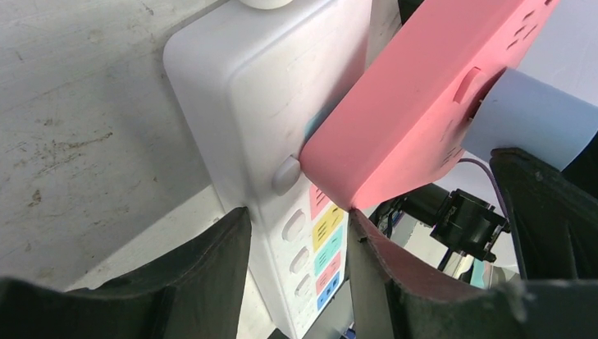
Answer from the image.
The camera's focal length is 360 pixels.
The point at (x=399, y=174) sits 6.0 inches from the camera.
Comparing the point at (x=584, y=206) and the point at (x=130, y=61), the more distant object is the point at (x=584, y=206).
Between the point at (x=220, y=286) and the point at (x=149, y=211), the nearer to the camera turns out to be the point at (x=220, y=286).
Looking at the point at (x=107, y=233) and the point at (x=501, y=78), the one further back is the point at (x=501, y=78).
